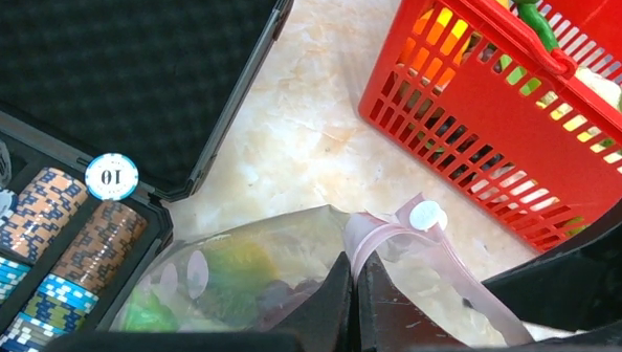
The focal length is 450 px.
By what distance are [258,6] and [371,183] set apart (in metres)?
0.234

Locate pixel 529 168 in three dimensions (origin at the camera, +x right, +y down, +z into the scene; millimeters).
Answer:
(221, -8, 437)

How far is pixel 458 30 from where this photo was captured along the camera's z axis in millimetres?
377

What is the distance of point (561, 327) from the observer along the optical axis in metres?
0.230

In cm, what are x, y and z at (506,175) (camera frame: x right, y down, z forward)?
(20.9, -0.1, 46.4)

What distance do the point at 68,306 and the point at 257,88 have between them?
11.90 inches

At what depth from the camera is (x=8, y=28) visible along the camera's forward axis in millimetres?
401

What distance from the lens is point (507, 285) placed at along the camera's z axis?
9.08 inches

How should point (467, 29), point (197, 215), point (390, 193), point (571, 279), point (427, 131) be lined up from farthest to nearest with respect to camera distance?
point (390, 193) → point (427, 131) → point (197, 215) → point (467, 29) → point (571, 279)

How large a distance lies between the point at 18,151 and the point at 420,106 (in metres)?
0.362

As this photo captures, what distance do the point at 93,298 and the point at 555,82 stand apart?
0.387 metres

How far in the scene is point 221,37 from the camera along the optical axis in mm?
392

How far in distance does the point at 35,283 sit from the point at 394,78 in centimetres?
36.0

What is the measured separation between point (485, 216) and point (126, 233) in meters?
0.403

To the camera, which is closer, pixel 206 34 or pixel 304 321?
pixel 304 321

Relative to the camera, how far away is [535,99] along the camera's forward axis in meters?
0.371

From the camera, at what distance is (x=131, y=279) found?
36.9cm

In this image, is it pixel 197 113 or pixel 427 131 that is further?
pixel 427 131

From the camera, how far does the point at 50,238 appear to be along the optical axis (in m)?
0.359

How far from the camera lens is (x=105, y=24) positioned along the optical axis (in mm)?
397

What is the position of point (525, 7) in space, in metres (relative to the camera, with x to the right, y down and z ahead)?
(0.284, -0.223, 0.582)

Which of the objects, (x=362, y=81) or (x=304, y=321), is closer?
(x=304, y=321)

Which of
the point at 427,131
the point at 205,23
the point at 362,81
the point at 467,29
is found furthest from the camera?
the point at 362,81
